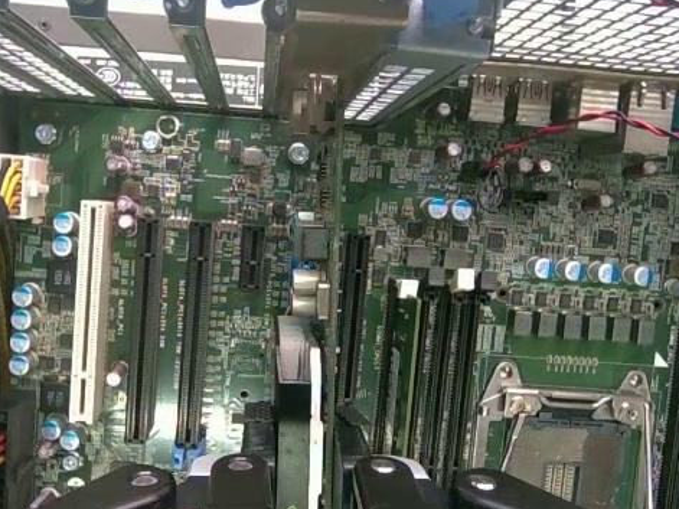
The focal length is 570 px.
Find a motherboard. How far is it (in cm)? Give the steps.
Position in the image: (492, 290)
Endpoints: (13, 337), (678, 341)
Apparent size = sqrt((678 - 13)^2 + (341 - 337)^2) = 665 px
Physical size ≈ 27.2 cm
Distance = focal length * physical size / apparent size = 570 * 27.2 / 665 = 23.3 cm
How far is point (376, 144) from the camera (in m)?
0.228
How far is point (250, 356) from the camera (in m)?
0.231
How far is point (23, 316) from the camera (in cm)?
22.2
